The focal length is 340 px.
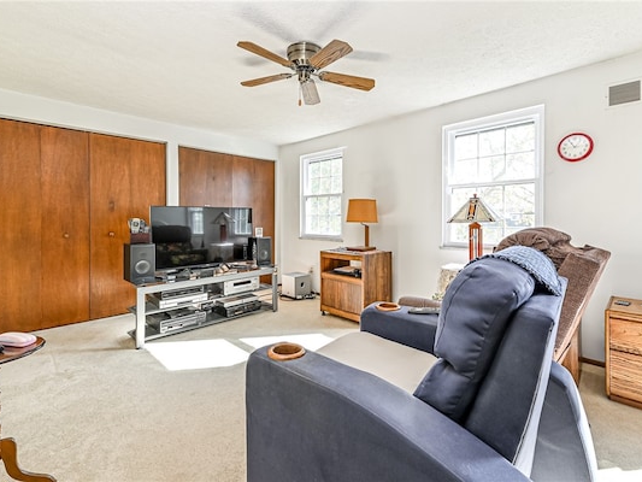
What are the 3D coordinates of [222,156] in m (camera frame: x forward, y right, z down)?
(4.79, -1.39, -1.20)

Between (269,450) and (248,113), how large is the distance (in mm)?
3475

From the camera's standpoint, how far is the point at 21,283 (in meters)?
3.39

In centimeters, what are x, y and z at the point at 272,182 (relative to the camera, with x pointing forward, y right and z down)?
(548, -78, -95)

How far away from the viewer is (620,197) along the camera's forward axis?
2464mm

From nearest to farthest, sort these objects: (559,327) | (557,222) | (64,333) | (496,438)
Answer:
(496,438) → (559,327) → (557,222) → (64,333)

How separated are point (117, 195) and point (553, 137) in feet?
14.6

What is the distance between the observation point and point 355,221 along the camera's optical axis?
376cm

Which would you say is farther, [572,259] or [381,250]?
[381,250]

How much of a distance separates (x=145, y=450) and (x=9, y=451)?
526 millimetres

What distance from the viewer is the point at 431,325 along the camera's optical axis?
5.70 feet

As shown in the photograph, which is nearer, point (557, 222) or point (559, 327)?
point (559, 327)

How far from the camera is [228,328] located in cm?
351

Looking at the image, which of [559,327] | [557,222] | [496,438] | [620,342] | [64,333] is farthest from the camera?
[64,333]

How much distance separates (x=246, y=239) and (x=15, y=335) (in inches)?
115

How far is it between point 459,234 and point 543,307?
9.04 feet

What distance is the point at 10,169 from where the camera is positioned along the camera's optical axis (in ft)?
10.9

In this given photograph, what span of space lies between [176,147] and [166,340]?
2419mm

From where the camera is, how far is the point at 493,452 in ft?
2.56

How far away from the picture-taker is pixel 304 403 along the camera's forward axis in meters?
1.03

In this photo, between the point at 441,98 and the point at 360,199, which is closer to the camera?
the point at 441,98

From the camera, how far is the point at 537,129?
2.88 m

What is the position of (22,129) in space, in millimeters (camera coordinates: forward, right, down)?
(3363, -2911, -1089)
